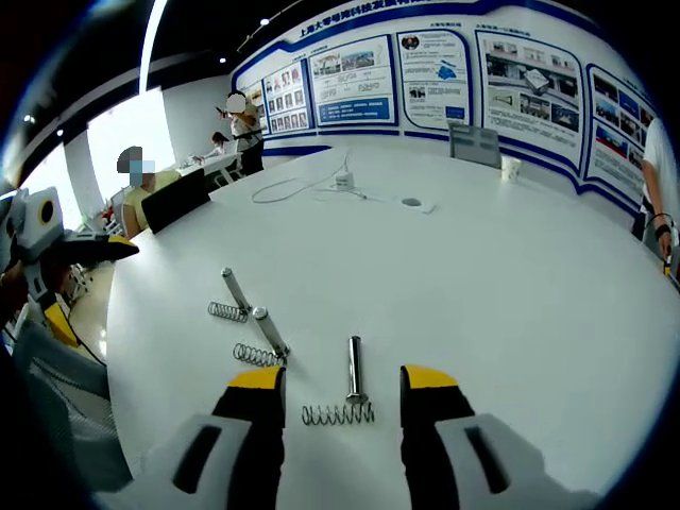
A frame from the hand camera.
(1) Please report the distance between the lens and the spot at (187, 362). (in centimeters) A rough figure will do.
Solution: Approximately 17 cm.
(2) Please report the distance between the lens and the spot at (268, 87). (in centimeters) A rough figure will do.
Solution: Approximately 267 cm.
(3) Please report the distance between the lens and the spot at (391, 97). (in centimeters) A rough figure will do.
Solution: Approximately 177 cm.
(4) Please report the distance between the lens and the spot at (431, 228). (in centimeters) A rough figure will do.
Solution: Approximately 34 cm.
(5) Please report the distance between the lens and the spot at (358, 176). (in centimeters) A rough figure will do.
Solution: Approximately 60 cm.
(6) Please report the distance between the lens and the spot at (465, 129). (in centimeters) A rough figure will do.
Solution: Approximately 132 cm.
